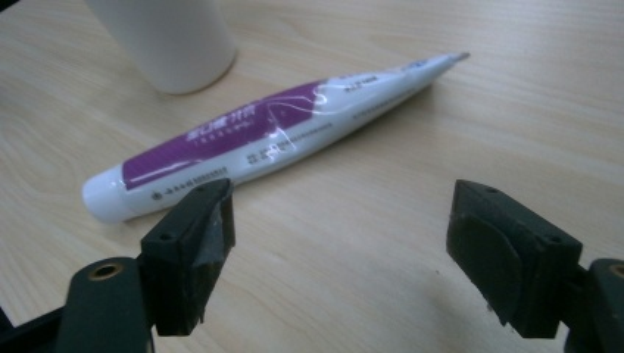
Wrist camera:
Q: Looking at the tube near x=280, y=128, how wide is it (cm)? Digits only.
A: 3.5
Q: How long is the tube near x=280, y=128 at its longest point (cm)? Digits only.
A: 19.2
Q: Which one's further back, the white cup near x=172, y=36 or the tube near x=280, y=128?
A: white cup
